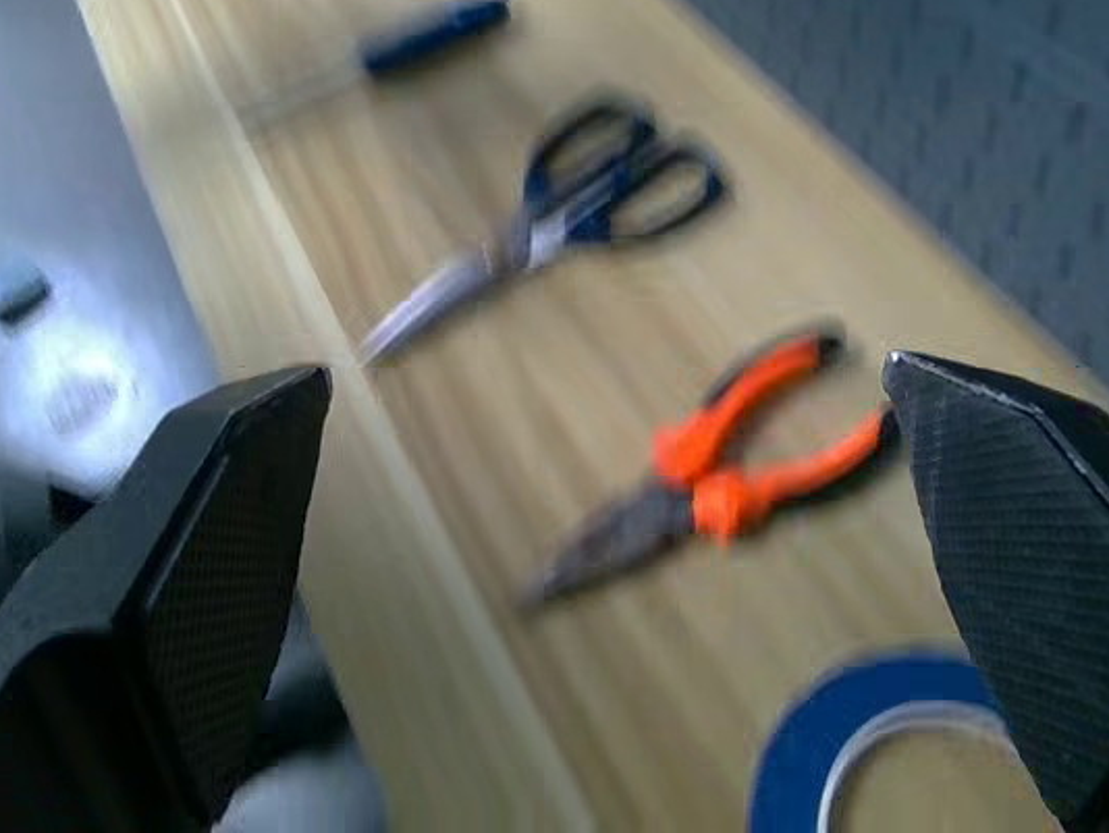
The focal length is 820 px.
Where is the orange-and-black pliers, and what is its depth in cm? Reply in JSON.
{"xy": [694, 495], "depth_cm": 28.3}
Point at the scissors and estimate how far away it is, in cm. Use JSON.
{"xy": [611, 183], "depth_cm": 37.0}
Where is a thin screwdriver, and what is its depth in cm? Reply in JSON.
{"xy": [389, 52], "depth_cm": 42.6}
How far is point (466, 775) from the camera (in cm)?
24.7
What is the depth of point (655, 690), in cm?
25.4
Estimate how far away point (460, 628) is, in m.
0.268
